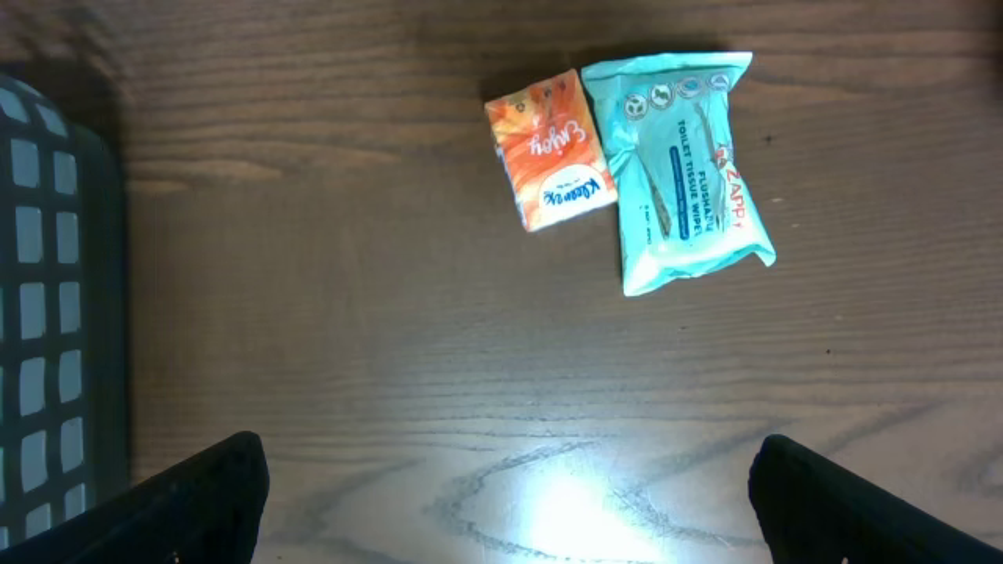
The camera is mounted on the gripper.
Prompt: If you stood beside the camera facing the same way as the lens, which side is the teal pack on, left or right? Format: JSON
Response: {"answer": "right"}

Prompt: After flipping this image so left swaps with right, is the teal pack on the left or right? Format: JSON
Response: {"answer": "left"}

